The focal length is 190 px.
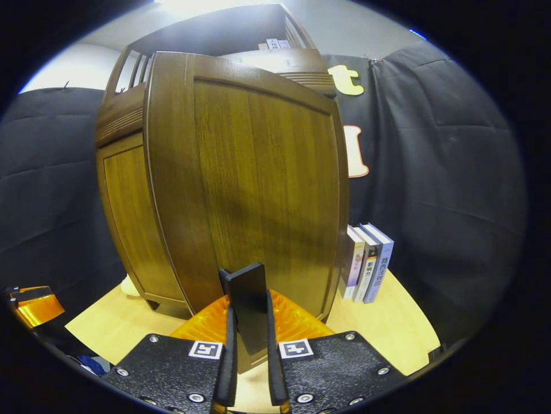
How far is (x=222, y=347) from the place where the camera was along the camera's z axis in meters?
0.058

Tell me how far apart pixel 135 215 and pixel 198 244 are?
1.071ft

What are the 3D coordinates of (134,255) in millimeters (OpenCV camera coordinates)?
(-361, 143, 355)

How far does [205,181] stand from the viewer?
0.395 feet

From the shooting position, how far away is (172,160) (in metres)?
0.098

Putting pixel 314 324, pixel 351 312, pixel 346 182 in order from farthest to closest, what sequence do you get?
1. pixel 351 312
2. pixel 346 182
3. pixel 314 324

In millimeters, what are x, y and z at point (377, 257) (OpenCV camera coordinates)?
(276, 146, 417)

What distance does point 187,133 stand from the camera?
4.08 inches

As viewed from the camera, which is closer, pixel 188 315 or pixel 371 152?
pixel 188 315

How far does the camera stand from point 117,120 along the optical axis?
0.252 metres

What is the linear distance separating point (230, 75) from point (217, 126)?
0.063 metres

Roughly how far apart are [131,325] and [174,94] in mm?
708

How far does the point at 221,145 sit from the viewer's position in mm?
127

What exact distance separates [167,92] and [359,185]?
3.052 feet

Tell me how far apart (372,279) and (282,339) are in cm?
48.1

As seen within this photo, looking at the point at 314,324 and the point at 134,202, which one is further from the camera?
the point at 134,202

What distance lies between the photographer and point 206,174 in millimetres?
121

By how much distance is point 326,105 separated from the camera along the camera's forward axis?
0.731 feet

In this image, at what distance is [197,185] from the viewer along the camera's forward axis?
0.115 meters

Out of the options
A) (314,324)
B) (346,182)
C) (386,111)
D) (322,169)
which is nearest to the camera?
(314,324)

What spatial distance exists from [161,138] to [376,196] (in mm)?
997

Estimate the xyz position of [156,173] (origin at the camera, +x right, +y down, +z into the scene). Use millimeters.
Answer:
(-69, -23, 90)

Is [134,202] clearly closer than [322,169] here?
No
